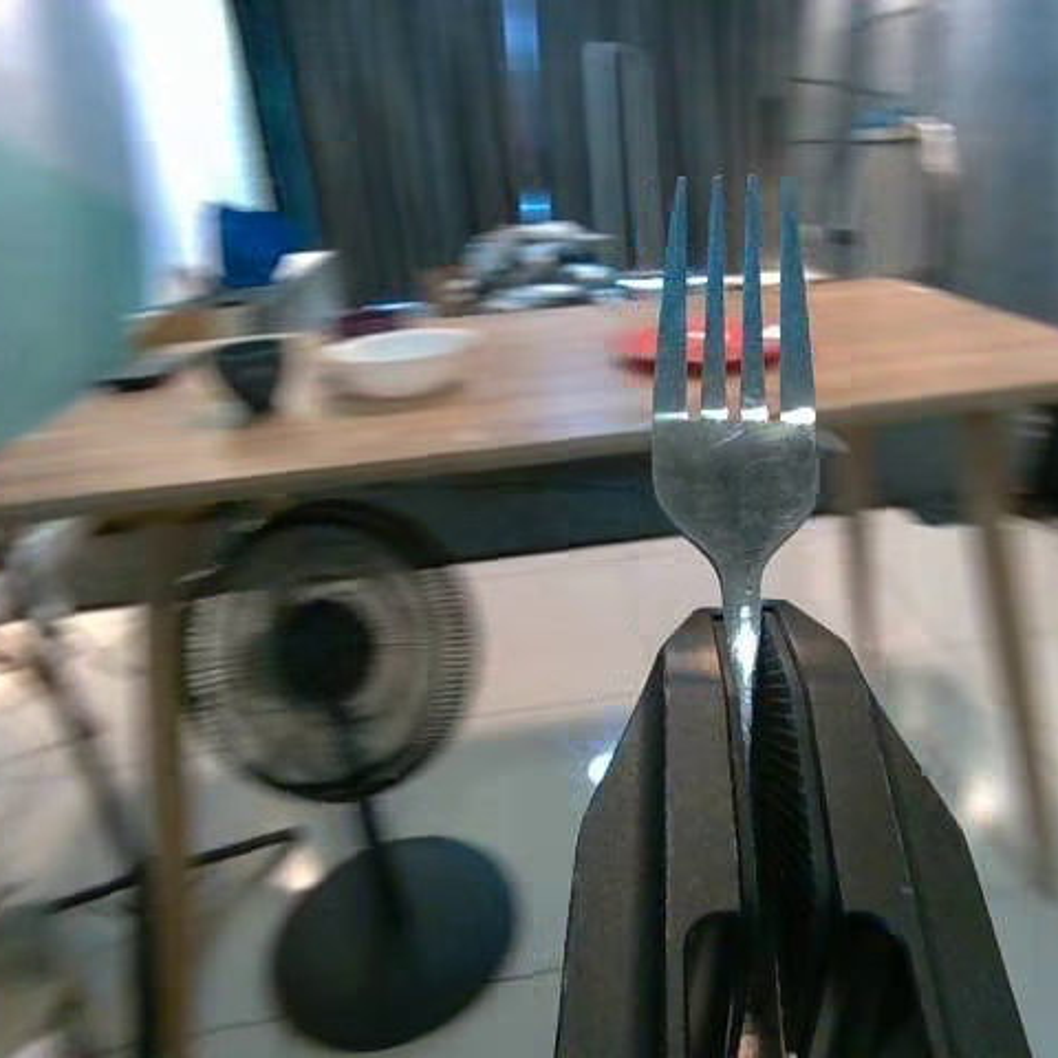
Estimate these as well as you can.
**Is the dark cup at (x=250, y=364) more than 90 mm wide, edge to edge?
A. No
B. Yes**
A

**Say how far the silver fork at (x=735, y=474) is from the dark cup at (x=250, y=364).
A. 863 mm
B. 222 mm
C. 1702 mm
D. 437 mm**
A

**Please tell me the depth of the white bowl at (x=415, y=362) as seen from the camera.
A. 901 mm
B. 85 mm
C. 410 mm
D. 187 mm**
A

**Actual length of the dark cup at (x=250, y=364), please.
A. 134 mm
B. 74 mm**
B

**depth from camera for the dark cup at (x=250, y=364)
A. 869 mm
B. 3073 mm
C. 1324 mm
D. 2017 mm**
A

